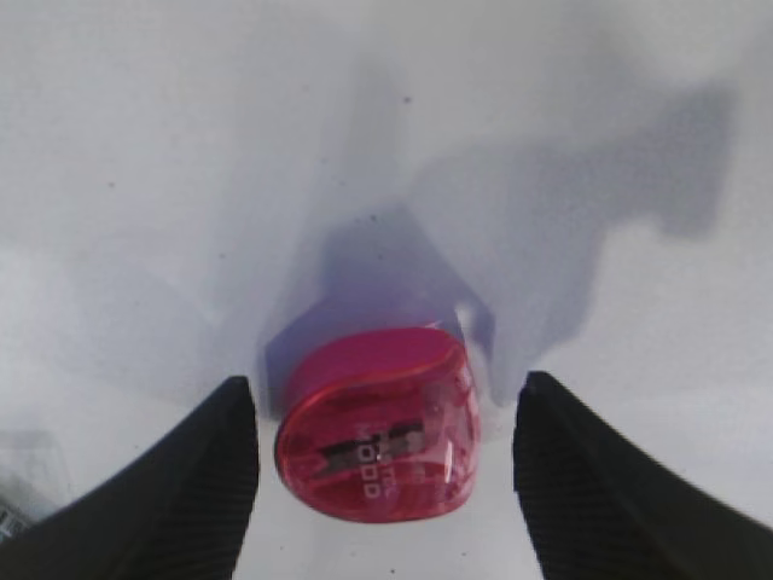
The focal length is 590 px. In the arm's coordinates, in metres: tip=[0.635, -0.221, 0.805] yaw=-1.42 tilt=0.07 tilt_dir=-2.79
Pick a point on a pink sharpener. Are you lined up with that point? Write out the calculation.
Pink sharpener: at (376, 440)
Going straight down, the gripper lands at: (383, 391)
Error right in the image ≈ -0.002 m
Error up in the image ≈ -0.004 m
Image right, in the arm's axes = (cos(yaw), sin(yaw)) = (cos(-1.42), sin(-1.42)) = (0.150, -0.989)
Image up, in the arm's axes = (-sin(yaw), cos(yaw)) = (0.989, 0.150)
Move = error right × image right + error up × image up = -0.002 × (0.150, -0.989) + (-0.004) × (0.989, 0.150) = (-0.004, 0.001) m
Goal = tip + move = (0.635, -0.221) + (-0.004, 0.001) = (0.631, -0.220) m
Distance to move = √((-0.004)² + 0.001²) = 0.004 m
Lined up (within 0.02 m)? 0.004 < 0.02, so yes
